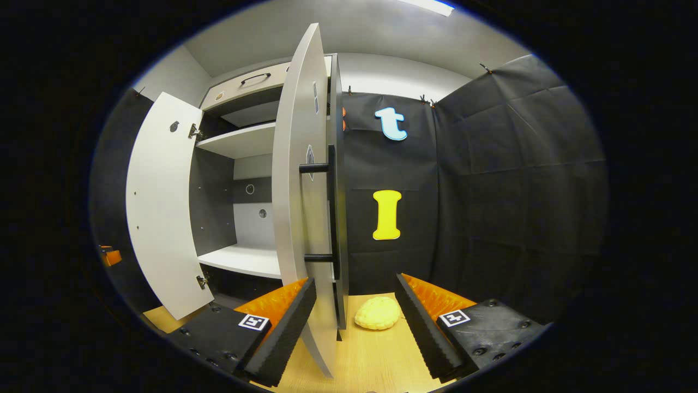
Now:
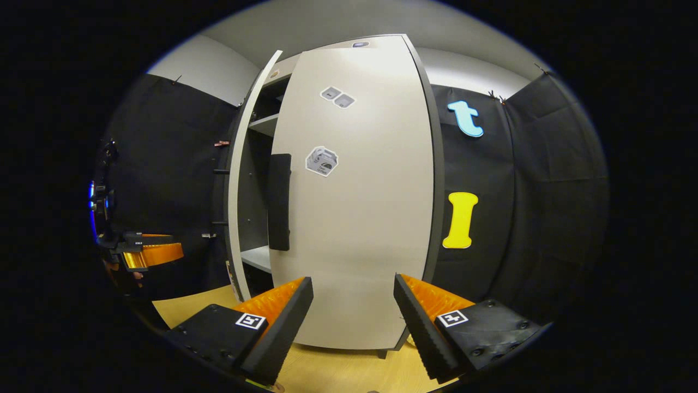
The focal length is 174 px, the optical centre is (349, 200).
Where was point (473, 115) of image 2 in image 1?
[399, 120]
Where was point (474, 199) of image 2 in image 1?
[398, 195]
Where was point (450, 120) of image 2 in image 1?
[376, 127]
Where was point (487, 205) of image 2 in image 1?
[411, 200]
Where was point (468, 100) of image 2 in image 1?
[397, 106]
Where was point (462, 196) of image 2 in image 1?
[386, 194]
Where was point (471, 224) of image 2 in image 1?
[398, 217]
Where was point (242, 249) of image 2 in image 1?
[199, 253]
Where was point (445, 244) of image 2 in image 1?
[375, 237]
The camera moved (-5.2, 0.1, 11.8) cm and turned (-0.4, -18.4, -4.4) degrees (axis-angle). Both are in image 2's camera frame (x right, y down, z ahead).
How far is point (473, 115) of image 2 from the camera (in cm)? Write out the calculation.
In image 1: (399, 120)
Lens distortion: too large to triangulate
Depth ≈ 67.6 cm
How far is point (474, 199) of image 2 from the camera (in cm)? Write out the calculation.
In image 1: (398, 195)
Lens distortion: too large to triangulate
Depth ≈ 69.5 cm
